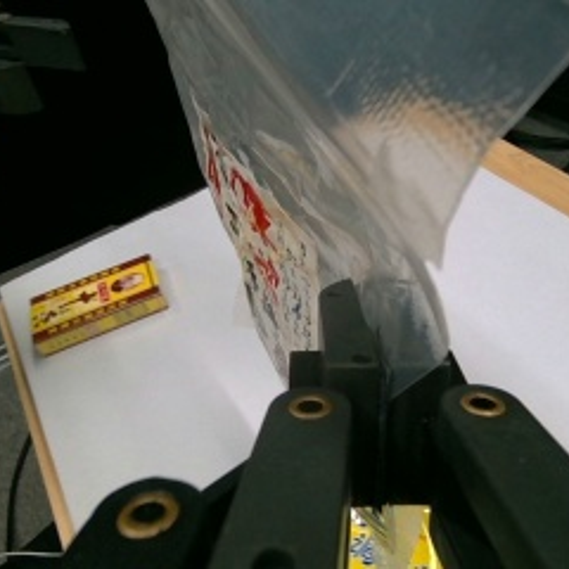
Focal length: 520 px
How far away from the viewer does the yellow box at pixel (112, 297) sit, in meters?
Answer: About 0.477 m.
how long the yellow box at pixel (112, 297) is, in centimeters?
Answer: It comes to about 12.1 cm.
